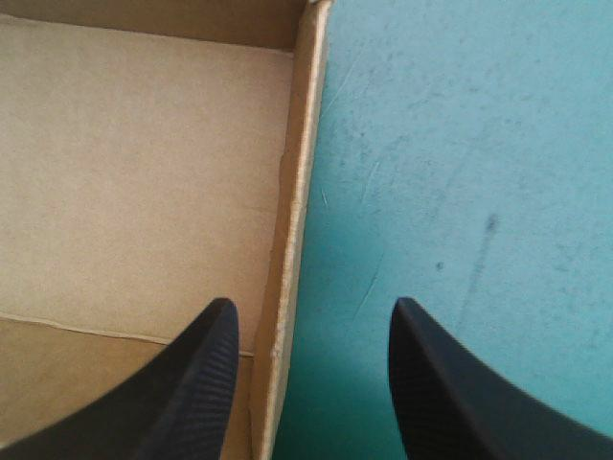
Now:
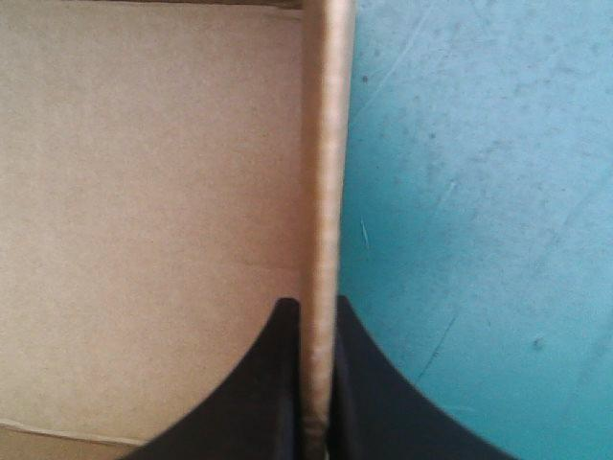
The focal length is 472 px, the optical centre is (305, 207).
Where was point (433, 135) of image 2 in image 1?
[363, 134]
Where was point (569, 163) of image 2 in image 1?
[444, 148]
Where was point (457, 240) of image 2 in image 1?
[382, 199]
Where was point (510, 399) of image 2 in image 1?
[425, 307]
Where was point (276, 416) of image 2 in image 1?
on the gripper
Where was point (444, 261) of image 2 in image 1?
[376, 213]
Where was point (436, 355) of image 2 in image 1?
[375, 279]
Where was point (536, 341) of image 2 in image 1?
[439, 264]
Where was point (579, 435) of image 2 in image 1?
[474, 331]
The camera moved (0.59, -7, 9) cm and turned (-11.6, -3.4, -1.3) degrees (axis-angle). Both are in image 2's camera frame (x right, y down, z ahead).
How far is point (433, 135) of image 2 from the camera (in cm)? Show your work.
In image 1: (363, 134)
Lens distortion: small
With the camera's turn undone = (363, 134) rotated by (11.6, 3.4, 1.3) degrees = (399, 32)
Shift in y = 32 - 135 = -103 px
Pixels from centre = 32 - 207 = -175 px
Depth = (focal length * move down - pixels from centre * move ahead) / shift = (472 * (-7) - (-175) * 9) / (-103) = (-3304 - (-1575)) / (-103) = -1729 / (-103) = 16.8 cm
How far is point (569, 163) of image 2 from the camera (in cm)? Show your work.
In image 1: (444, 148)
Lens distortion: small
With the camera's turn undone = (444, 148) rotated by (11.6, 3.4, 1.3) degrees = (485, 49)
Shift in y = 49 - 163 = -114 px
Pixels from centre = 49 - 207 = -158 px
Depth = (focal length * move down - pixels from centre * move ahead) / shift = (472 * (-7) - (-158) * 9) / (-114) = (-3304 - (-1422)) / (-114) = -1882 / (-114) = 16.5 cm
